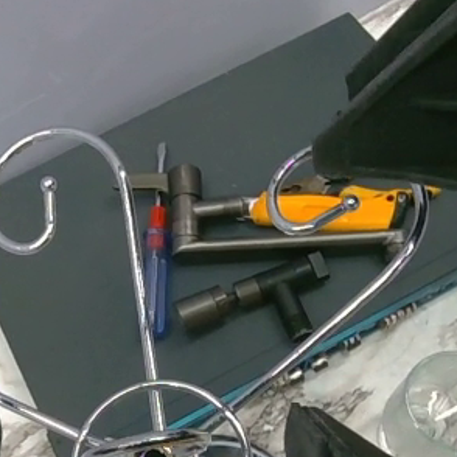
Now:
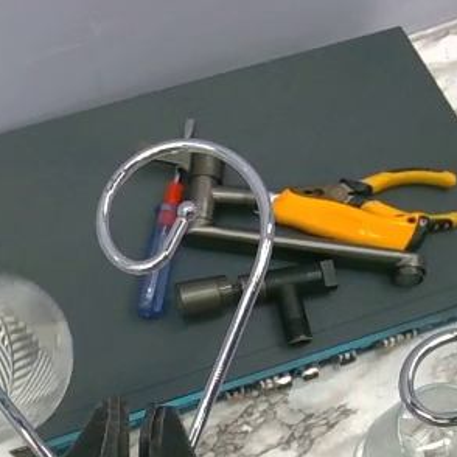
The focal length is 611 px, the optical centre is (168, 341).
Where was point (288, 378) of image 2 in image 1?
[299, 372]
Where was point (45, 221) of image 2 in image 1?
[42, 266]
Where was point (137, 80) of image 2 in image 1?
[105, 115]
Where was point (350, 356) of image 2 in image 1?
[355, 340]
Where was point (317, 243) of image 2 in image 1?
[303, 237]
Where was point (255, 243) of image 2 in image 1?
[243, 249]
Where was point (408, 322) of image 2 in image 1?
[405, 297]
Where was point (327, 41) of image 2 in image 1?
[280, 40]
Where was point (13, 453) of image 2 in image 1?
out of view
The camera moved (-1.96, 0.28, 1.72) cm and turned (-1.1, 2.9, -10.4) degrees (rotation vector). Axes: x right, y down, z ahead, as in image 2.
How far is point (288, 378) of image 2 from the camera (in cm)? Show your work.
Match in image 1: (299, 372)
Lens distortion: small
Without the rotation = (299, 372) rotated by (1.1, -2.9, 10.4) degrees = (260, 380)
Shift in x = 260 - 288 = -28 px
Pixels from centre = 260 - 168 = 92 px
Depth = (focal length * move right - pixels from centre * move ahead) / shift = (611 * (-1.96) - 92 * 1.72) / (-28) = (-1197.56 - 158.24) / (-28) = -1355.8 / (-28) = 48.4 cm
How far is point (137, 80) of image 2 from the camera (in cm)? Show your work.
Match in image 1: (105, 115)
Lens distortion: small
Without the rotation = (105, 115) rotated by (1.1, -2.9, 10.4) degrees = (117, 90)
Shift in x = 117 - 137 = -20 px
Pixels from centre = 117 - 168 = -51 px
Depth = (focal length * move right - pixels from centre * move ahead) / shift = (611 * (-1.96) - (-51) * 1.72) / (-20) = (-1197.56 - (-87.72)) / (-20) = -1109.84 / (-20) = 55.5 cm
